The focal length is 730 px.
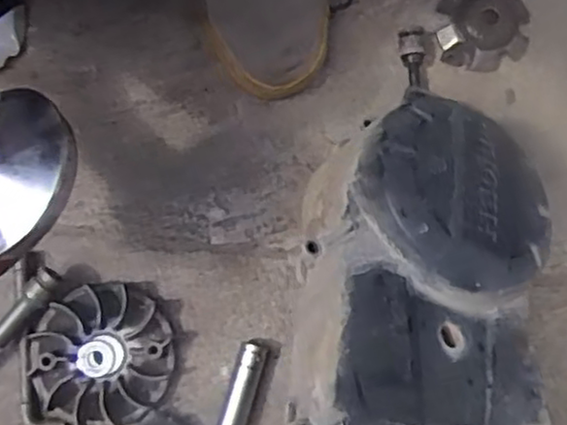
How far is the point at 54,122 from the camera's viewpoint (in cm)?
40.6

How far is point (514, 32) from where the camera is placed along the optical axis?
2.052ft

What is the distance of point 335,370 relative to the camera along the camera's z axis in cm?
42.3

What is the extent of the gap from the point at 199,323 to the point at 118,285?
0.07 m

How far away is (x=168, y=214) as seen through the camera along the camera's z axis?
59.8 centimetres

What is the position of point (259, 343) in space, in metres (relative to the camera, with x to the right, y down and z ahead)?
(-0.019, 0.101, 0.573)

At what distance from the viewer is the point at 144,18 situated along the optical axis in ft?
2.05

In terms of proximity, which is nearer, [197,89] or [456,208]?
[456,208]

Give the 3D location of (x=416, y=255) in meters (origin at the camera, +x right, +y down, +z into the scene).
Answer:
(0.081, 0.026, 0.447)

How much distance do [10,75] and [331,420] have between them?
0.40m

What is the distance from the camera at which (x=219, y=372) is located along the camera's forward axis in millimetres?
578

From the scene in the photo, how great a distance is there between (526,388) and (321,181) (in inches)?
7.37

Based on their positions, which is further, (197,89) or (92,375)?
(197,89)

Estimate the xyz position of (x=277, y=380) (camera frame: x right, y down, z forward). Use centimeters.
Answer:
(-0.5, 13.3, 58.4)

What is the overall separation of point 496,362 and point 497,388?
0.02 m

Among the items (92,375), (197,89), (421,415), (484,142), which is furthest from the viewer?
(197,89)

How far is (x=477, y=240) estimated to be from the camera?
1.472ft

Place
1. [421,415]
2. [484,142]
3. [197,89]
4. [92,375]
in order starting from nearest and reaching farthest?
[421,415] < [484,142] < [92,375] < [197,89]

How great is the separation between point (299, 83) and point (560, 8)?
0.786ft

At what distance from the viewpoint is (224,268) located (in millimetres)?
595

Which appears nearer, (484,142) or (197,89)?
(484,142)

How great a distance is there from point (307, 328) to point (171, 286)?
0.530 ft

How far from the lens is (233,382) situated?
564 millimetres
